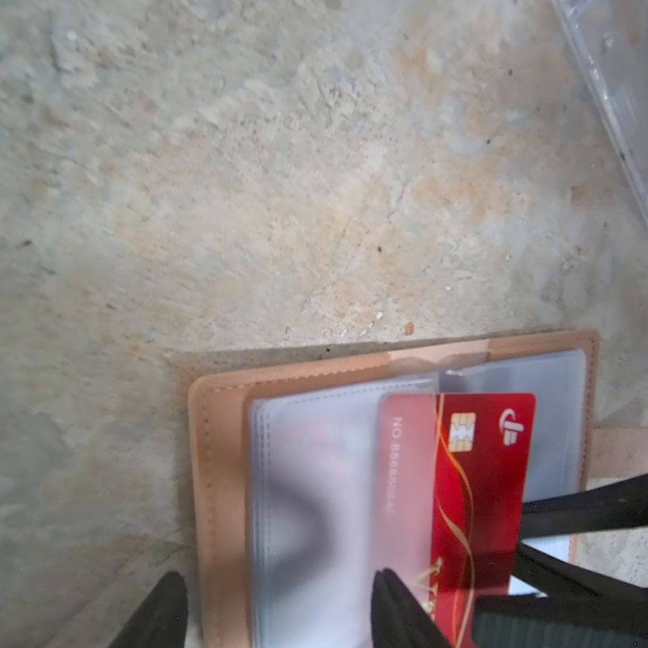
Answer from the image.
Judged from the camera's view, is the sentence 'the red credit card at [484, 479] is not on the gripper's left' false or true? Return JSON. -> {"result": "true"}
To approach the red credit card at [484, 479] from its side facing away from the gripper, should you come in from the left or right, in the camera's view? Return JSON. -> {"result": "right"}
